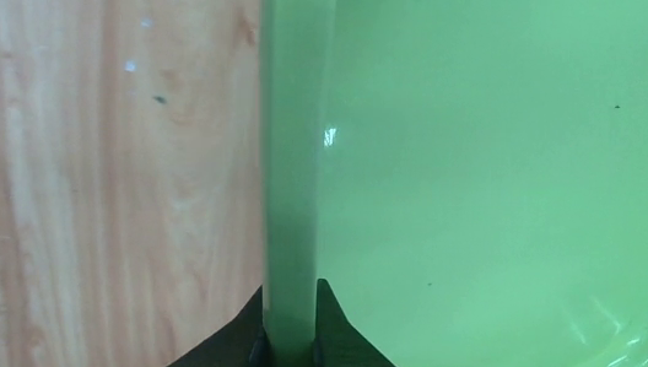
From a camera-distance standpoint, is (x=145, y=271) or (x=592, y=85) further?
(x=145, y=271)

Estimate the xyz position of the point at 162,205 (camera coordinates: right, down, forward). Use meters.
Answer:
(-0.106, 0.015, 0.345)

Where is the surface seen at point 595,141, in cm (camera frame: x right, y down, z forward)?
(11.3, -1.7, 22.1)

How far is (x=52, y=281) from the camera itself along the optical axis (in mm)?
338

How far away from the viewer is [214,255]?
0.369 m

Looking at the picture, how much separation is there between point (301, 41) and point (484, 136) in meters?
0.126

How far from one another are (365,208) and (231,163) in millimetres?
176

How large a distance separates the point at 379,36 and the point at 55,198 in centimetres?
24.6

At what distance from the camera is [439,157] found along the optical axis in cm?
19.6

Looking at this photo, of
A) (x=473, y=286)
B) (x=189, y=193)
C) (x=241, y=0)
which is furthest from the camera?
(x=189, y=193)

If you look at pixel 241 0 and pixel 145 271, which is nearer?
pixel 241 0

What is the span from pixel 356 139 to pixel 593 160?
113 millimetres

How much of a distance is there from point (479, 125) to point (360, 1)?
0.068 m

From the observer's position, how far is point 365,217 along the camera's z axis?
19.6cm

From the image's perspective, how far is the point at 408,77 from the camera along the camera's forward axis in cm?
17.6

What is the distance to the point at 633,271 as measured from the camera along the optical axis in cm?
26.8

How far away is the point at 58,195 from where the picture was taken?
0.322 m

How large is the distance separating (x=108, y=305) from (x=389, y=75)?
10.85 inches

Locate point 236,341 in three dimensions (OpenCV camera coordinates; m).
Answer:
(-0.016, 0.029, 0.096)

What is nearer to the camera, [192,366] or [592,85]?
[192,366]

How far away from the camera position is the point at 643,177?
0.241 meters

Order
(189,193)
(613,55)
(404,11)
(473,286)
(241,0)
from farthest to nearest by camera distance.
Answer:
(189,193) > (241,0) > (473,286) > (613,55) > (404,11)

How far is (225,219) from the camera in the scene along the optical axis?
14.31 inches
